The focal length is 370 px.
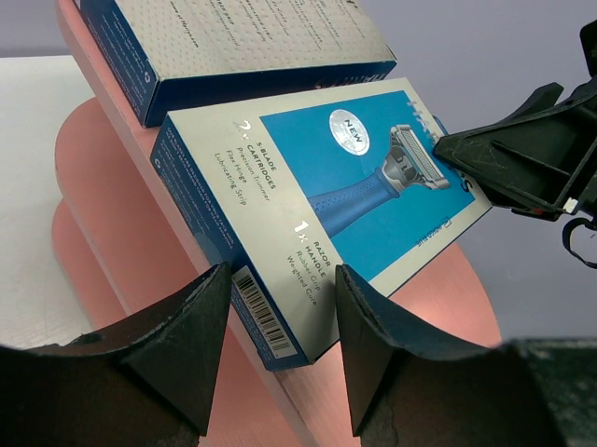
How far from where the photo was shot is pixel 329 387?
16.9cm

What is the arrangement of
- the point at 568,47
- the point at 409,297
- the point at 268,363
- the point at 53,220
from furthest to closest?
the point at 568,47, the point at 53,220, the point at 409,297, the point at 268,363

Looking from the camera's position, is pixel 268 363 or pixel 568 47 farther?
pixel 568 47

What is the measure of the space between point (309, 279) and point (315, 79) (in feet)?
0.434

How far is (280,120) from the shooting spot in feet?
0.564

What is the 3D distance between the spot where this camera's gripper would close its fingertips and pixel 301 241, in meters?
0.014

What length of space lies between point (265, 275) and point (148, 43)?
109 mm

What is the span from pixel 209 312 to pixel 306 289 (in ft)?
0.149

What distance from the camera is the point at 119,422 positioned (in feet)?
0.201

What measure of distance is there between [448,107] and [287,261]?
0.727m

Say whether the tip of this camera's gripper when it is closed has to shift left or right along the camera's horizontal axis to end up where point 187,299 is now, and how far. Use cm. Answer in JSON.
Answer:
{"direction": "left", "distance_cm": 2.5}

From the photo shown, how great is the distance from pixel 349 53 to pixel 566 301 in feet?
2.475

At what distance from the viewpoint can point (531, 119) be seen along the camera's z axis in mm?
227

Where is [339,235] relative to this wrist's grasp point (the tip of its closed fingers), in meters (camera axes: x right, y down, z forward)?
(0.024, -0.014, 0.015)

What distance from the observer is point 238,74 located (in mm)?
175

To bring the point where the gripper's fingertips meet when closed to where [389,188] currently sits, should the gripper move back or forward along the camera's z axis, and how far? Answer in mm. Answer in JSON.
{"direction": "forward", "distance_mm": 48}

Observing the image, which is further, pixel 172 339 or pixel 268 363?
pixel 268 363

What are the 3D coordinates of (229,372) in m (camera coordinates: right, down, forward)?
(-0.057, 0.125, 0.313)

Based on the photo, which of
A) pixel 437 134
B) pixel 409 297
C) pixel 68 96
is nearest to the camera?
pixel 409 297

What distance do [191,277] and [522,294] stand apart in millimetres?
742

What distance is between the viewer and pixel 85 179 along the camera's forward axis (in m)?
0.316

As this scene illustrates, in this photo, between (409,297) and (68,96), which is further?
(68,96)

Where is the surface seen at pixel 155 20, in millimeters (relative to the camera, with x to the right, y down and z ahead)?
(-62, -91, 160)

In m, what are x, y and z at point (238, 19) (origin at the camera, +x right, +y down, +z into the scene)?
(-0.030, -0.109, 0.190)

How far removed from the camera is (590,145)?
22.1 centimetres

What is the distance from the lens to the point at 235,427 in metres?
0.296

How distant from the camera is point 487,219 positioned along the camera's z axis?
775mm
